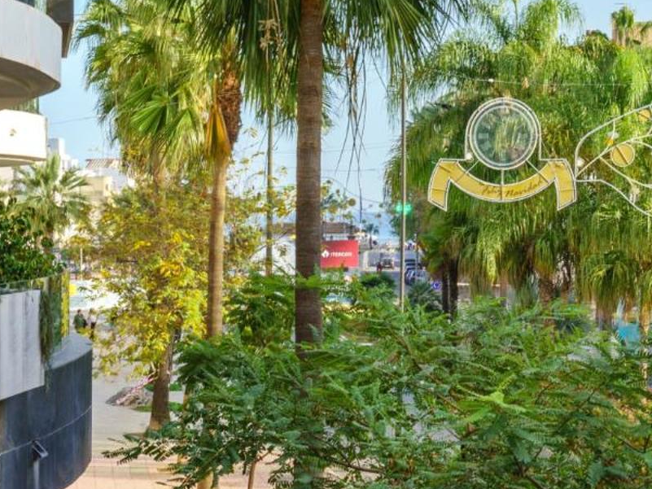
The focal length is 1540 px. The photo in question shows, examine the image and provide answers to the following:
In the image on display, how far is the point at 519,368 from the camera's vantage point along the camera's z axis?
31.3ft

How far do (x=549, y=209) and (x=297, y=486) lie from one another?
3473 cm

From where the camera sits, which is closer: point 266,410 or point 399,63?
point 266,410

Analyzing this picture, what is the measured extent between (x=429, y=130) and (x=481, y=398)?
154 feet

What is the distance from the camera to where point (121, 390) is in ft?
150

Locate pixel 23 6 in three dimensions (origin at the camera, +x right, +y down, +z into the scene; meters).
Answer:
(-3.81, -2.98, 19.10)

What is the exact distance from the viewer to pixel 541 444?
8255mm

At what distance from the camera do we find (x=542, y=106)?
4340cm

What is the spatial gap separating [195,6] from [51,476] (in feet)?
31.6

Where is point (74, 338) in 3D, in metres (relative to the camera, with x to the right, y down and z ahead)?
(-4.46, 1.67, 27.34)

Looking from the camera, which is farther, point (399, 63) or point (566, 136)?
point (566, 136)

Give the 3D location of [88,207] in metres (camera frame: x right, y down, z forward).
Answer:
(-5.79, -0.91, 37.38)

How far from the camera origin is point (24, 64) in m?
19.3

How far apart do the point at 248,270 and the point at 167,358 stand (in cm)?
217

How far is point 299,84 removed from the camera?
1413 centimetres

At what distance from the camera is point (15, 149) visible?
34912 mm

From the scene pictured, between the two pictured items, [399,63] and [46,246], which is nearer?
[399,63]

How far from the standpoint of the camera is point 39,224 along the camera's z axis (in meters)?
24.2

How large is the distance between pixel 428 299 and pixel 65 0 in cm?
1977

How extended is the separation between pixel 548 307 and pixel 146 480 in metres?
17.5

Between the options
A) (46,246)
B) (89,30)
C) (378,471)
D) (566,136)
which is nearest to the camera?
(378,471)

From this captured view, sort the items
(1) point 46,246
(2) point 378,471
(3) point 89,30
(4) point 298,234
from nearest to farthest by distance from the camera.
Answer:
(2) point 378,471, (4) point 298,234, (1) point 46,246, (3) point 89,30

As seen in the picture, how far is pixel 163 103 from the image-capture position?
25964mm
